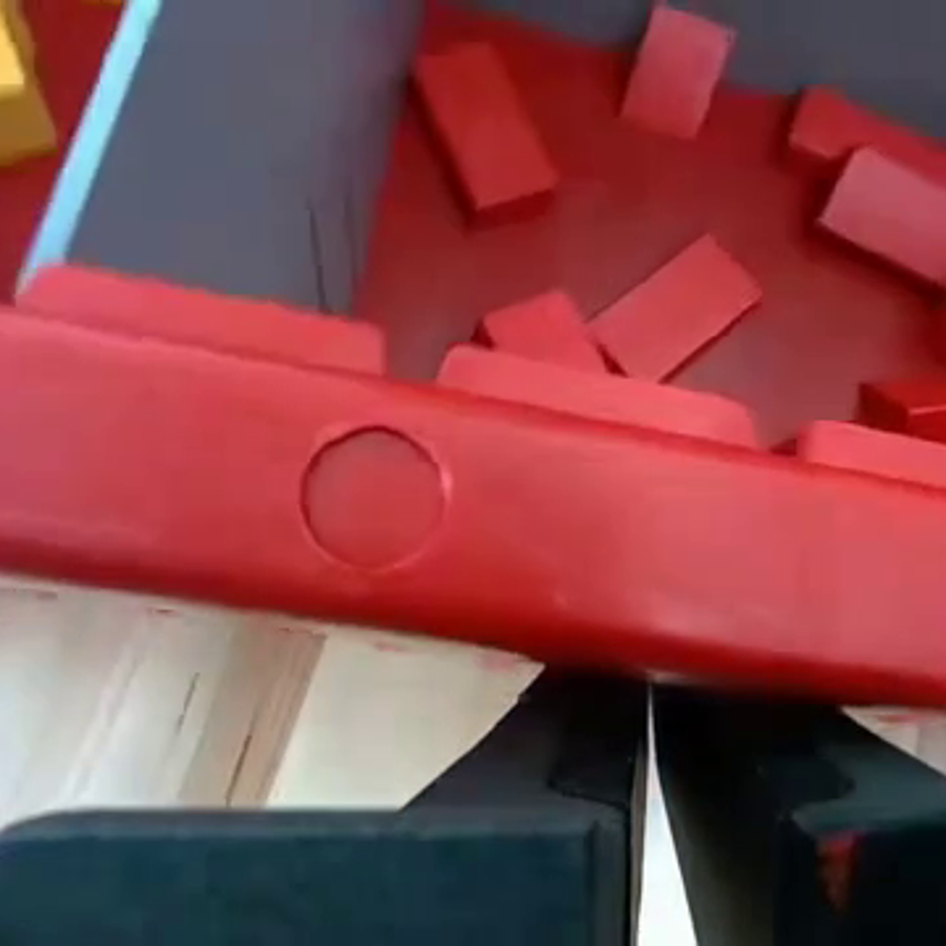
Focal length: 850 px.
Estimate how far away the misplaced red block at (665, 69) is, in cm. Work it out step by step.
Real size ~ 2.8 cm
Opposite edges: (637, 59), (714, 88)
Apparent size = sqrt((714 - 637)**2 + (88 - 59)**2) = 82 px
Distance from the camera = focal length * real size / apparent size = 850 * 2.8 / 82 = 29.0 cm
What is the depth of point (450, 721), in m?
0.238
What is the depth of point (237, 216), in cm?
15.5
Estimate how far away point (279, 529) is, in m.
0.055
